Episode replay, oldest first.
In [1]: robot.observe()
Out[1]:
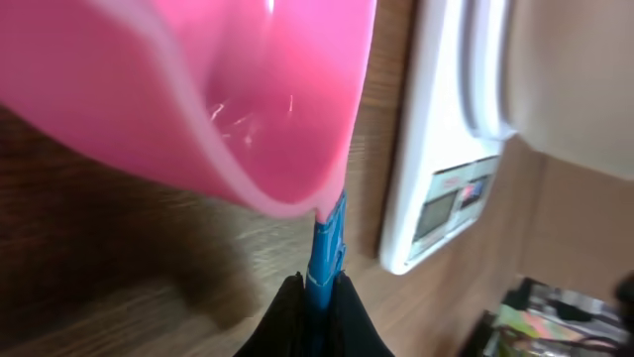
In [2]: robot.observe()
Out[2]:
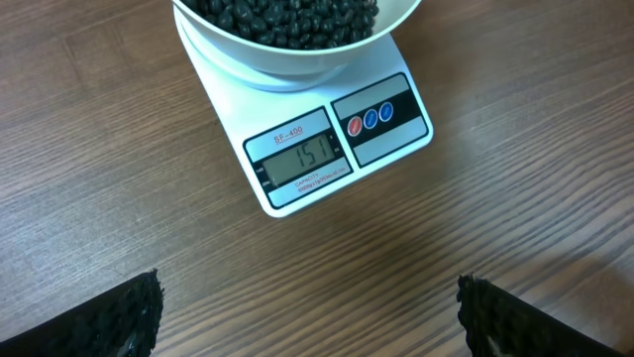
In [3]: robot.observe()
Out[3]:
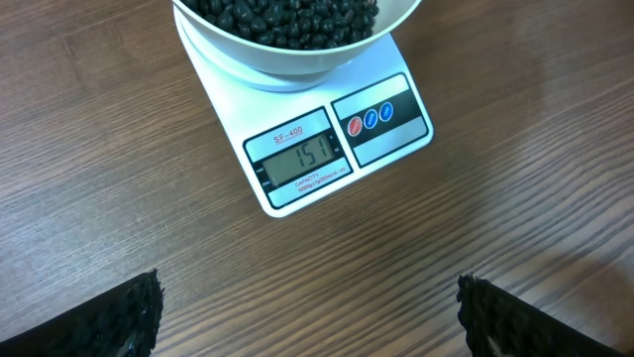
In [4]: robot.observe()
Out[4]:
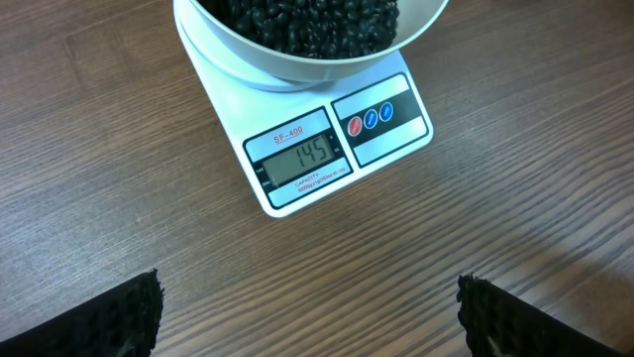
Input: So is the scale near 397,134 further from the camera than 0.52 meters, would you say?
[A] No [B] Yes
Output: A
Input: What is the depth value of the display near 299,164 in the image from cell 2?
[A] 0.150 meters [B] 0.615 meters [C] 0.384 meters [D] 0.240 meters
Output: D
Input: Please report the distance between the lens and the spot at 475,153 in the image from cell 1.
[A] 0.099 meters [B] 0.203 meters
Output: B
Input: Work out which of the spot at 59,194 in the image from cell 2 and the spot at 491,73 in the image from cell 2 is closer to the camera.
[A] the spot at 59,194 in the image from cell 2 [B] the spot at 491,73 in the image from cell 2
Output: A
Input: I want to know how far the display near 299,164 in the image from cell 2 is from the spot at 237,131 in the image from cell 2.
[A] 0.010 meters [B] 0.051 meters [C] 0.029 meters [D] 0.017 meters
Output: B
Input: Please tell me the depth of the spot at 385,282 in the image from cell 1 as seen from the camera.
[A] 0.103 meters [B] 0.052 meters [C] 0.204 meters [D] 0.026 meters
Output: C
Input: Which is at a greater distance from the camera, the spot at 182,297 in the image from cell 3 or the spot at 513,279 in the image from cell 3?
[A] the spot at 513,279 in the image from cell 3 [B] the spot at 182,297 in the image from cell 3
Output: A
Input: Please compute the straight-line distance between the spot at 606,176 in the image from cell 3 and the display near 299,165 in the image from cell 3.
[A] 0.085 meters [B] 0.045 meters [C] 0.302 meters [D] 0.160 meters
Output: C
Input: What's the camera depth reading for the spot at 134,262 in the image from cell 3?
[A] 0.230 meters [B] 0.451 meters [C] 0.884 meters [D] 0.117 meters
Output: A
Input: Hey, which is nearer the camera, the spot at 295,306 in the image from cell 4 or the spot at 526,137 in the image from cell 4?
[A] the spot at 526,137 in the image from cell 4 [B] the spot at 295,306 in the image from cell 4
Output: B
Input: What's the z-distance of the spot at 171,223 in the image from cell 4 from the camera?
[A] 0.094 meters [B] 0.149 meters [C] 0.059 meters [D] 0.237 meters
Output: D
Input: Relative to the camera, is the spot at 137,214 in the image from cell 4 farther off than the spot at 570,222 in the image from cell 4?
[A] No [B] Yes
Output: A
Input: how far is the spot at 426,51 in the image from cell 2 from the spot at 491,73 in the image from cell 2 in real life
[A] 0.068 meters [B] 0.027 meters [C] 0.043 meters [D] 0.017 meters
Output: A
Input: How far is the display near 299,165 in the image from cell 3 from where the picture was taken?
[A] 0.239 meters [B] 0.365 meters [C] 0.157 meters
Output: A
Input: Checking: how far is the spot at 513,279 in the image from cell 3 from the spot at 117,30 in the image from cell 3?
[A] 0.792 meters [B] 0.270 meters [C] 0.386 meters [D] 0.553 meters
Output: C
